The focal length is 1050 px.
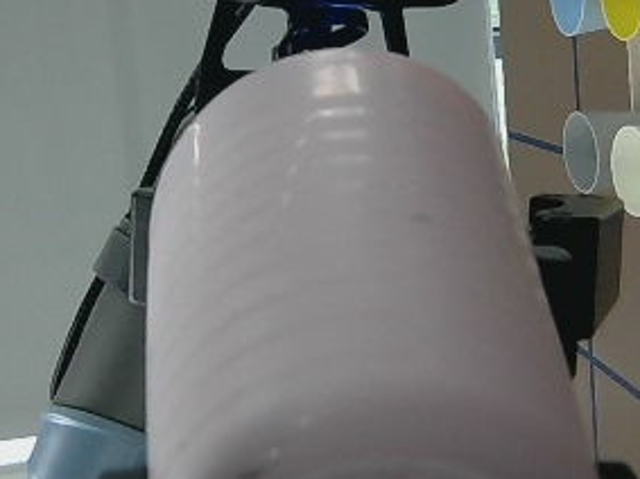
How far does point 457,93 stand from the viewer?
0.19 m

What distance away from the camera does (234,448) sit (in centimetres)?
13.0

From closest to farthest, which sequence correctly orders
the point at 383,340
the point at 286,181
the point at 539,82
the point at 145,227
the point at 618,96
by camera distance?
the point at 383,340, the point at 286,181, the point at 145,227, the point at 618,96, the point at 539,82

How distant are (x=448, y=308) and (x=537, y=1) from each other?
3.845ft

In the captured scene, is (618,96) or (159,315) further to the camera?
(618,96)

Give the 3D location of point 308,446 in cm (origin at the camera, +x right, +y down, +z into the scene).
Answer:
(-0.1, 2.5, 12.9)

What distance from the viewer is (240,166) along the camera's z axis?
172 mm

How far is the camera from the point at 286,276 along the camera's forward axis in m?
0.14

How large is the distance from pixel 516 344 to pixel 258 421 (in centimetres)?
3.8

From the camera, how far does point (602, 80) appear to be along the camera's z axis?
111.2 cm

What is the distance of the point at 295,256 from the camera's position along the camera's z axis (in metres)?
0.15

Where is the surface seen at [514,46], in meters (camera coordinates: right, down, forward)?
(0.251, -0.249, 1.349)

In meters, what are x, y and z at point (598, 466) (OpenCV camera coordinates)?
(0.039, 0.032, 0.153)

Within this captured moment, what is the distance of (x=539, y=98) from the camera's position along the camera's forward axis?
50.82 inches

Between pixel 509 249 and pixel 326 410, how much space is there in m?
0.05

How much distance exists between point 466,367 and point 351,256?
0.073 feet

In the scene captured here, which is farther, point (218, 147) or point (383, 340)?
point (218, 147)

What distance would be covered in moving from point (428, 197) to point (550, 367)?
0.03m

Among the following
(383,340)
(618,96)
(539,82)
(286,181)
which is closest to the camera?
(383,340)

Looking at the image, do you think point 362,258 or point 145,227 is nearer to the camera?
point 362,258

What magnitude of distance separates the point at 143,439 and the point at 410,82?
0.27 meters

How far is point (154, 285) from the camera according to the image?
174 mm

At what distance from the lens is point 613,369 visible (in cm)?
120.3
